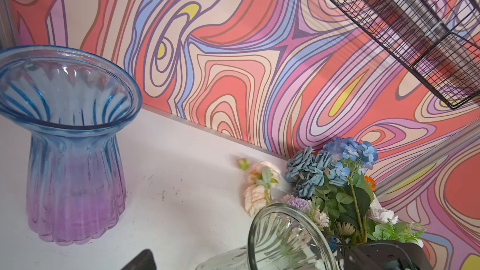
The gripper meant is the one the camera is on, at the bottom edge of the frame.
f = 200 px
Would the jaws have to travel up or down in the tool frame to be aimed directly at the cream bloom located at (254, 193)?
Down
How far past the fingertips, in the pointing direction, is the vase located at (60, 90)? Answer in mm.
127mm
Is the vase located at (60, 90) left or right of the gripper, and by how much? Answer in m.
Left: 0.179m
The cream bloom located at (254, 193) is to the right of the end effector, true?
Yes
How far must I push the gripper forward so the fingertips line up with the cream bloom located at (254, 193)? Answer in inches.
11.8in
